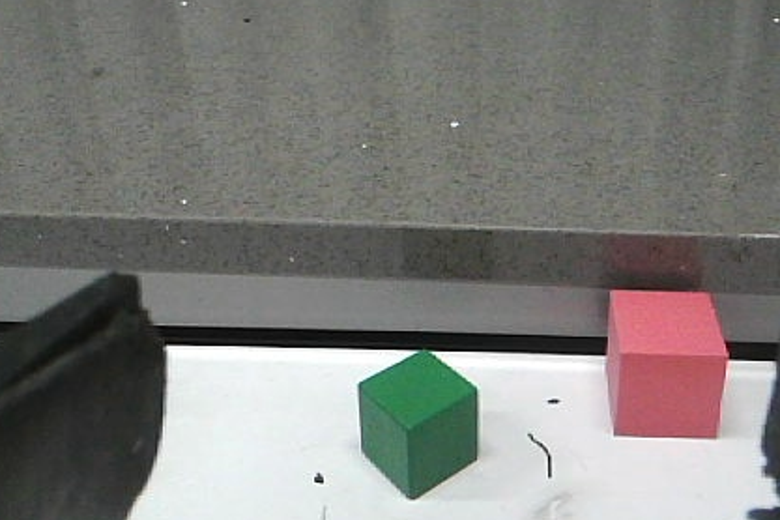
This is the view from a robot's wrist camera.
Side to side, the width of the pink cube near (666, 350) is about 67 mm.
